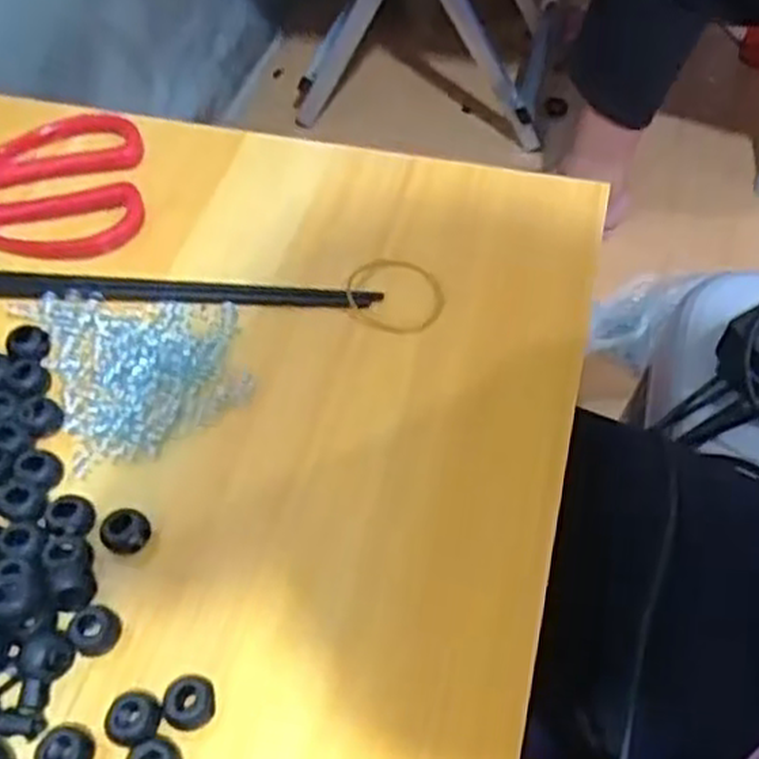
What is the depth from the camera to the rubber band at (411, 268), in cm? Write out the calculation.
Opposite edges: (343, 289), (443, 289)
Real size across the line of sight: about 4.9 cm
Size in pixels = 443 - 343 = 100 px
Focal length: about 860 px
Depth = focal length * real size / size in pixels = 860 * 4.9 / 100 = 42.1 cm
